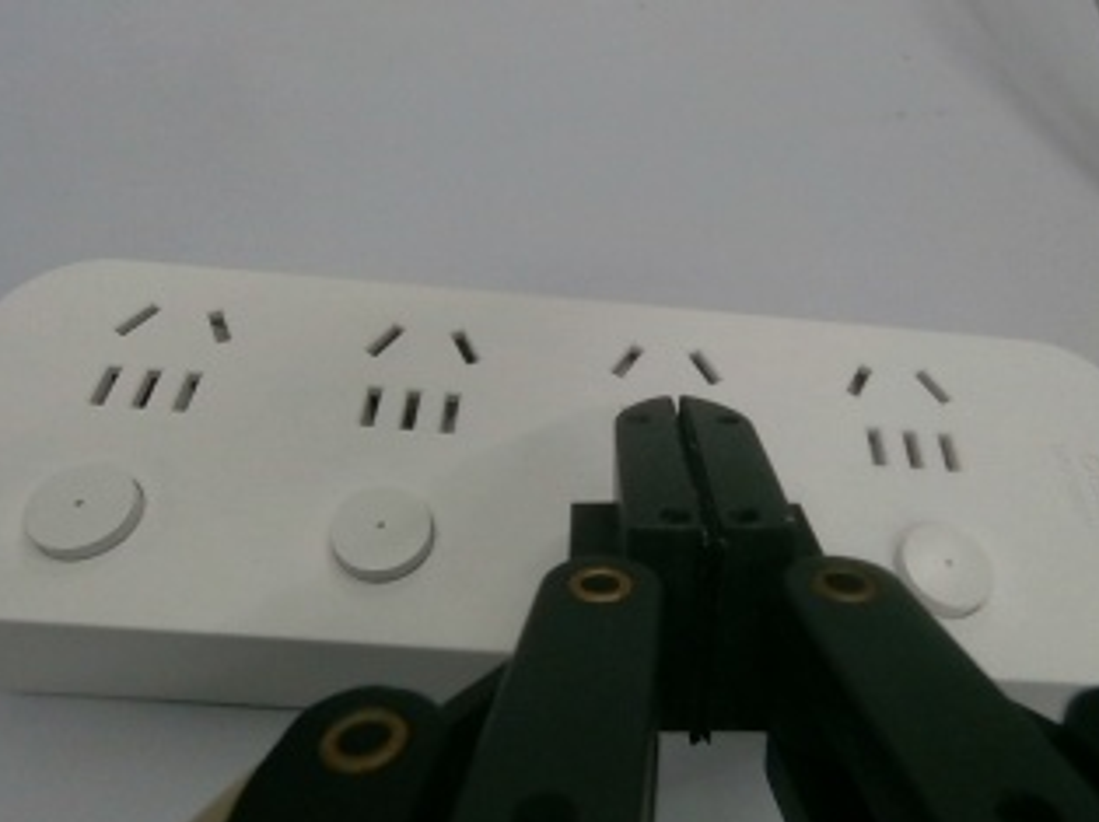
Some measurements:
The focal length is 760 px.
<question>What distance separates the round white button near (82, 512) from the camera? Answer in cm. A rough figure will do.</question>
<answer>10</answer>
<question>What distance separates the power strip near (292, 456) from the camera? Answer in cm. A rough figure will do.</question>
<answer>12</answer>
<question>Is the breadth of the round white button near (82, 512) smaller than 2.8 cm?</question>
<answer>Yes</answer>
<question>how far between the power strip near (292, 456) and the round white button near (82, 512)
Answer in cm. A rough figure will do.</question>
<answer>3</answer>
